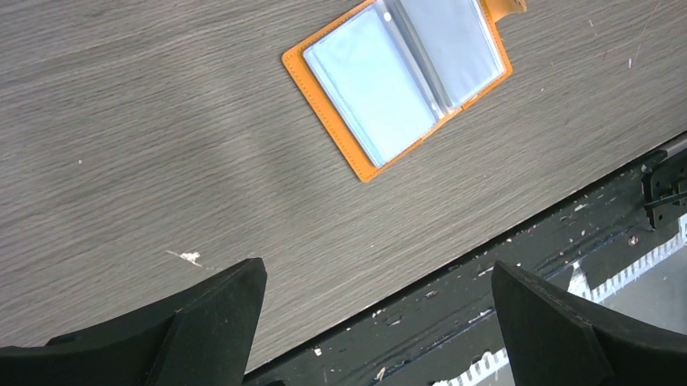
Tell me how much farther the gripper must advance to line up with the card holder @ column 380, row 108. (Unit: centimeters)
15.9 centimeters
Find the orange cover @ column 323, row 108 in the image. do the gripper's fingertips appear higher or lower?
lower
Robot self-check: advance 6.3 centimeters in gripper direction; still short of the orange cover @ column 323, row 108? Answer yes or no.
yes
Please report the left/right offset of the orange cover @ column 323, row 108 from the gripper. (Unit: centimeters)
3.8 centimeters to the left
